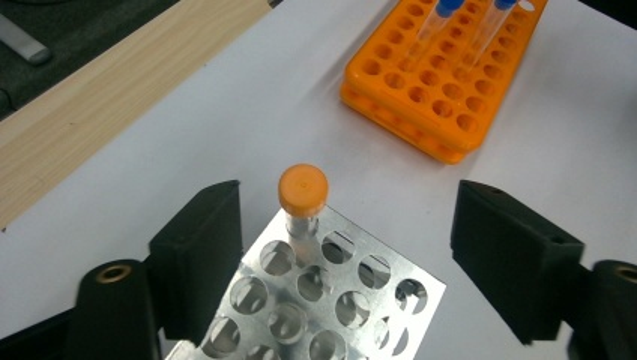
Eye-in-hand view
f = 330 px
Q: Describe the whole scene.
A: Two black gripper fingers reach in from the left and right over a white surface. Between them, a clear tube with an orange cap stands in a silver metal rack with round holes. Farther back is an orange rack holding tubes with blue caps, and a strip of light wood runs along the left side.
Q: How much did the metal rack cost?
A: The photo doesn't show what the metal rack cost, so I can't tell.
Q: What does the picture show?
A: A gripper is positioned over a white surface with a capped tube in a metal rack and more tubes in an orange rack.
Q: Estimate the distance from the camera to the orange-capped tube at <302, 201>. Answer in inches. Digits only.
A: 5.2
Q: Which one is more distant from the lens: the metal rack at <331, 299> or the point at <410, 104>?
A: point at <410, 104>
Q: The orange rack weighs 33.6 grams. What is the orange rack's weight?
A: The orange rack weighs 33.6 grams.
